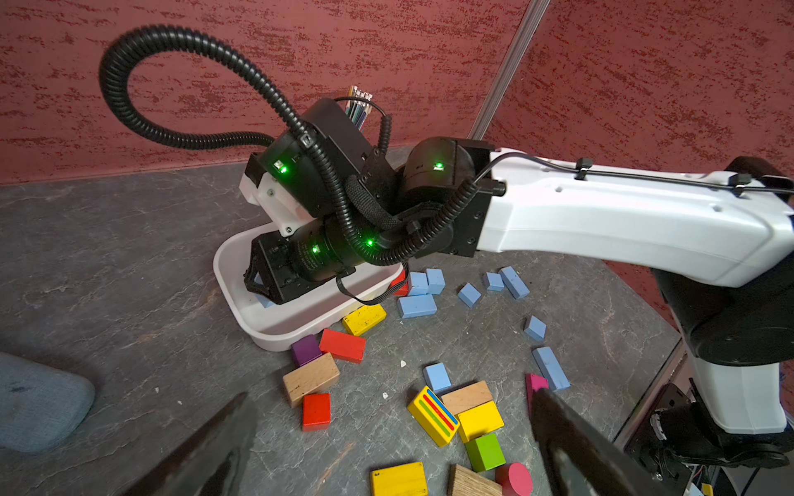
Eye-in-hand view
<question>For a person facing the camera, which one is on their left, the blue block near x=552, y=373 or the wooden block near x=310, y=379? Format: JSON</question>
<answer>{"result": "the blue block"}</answer>
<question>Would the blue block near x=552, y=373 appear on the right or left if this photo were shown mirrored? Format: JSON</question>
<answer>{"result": "left"}</answer>
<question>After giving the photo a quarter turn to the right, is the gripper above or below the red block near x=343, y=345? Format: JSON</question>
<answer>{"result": "below"}</answer>
